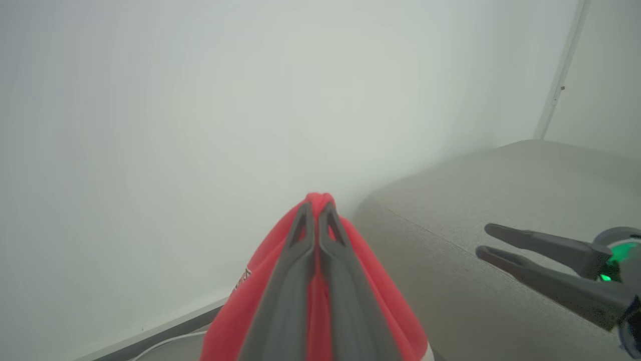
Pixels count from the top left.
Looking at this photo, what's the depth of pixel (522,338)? 13.3 inches.
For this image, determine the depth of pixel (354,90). 23.9 inches.
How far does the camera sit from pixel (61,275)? 16.4 inches.
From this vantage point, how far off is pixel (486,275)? 15.3 inches.
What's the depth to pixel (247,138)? 20.1 inches.
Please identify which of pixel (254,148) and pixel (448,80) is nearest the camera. Pixel (254,148).
